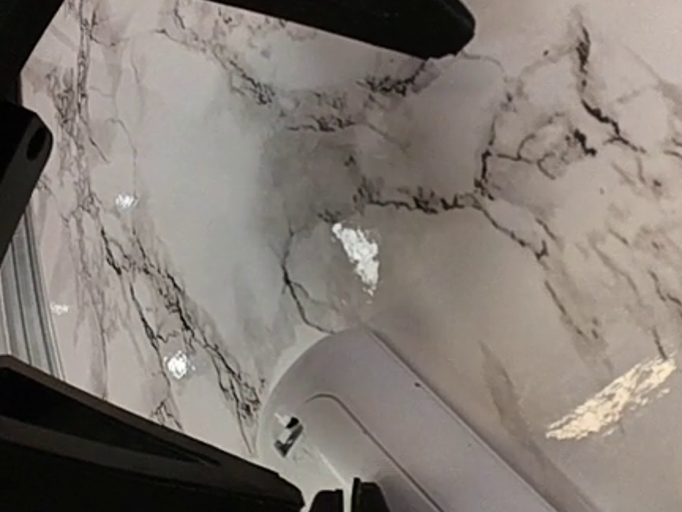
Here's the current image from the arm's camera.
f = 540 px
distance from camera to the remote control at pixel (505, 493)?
I'd estimate 96 mm.
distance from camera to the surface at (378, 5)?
I'd estimate 105 mm.
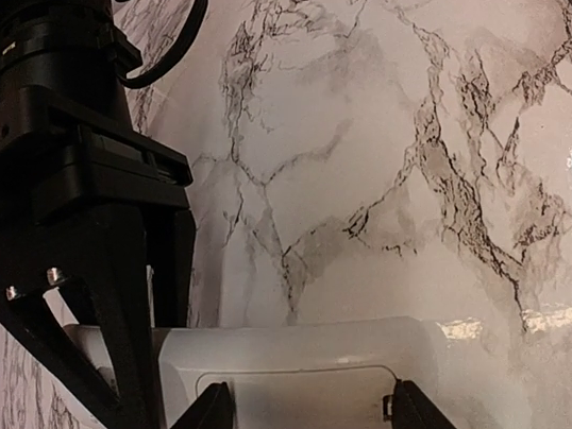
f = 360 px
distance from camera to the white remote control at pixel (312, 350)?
I'd estimate 101 mm.
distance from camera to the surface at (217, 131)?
I'd estimate 225 mm.
